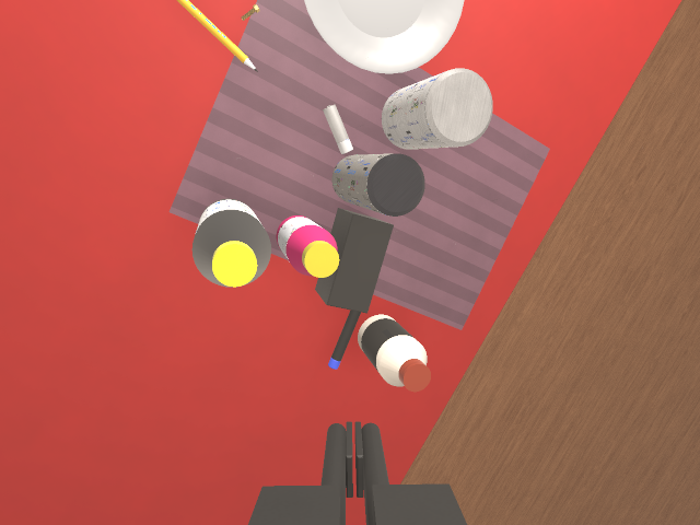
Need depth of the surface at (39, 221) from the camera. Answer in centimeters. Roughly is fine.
I'd say 44 cm.
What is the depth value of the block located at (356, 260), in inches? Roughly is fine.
Approximately 18 in.
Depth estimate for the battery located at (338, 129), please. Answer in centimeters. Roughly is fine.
48 cm from the camera.
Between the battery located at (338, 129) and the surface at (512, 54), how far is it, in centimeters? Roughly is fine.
The distance is about 23 cm.
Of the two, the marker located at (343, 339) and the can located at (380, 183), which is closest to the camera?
The can sits closer.
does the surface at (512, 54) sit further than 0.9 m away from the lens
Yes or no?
No.
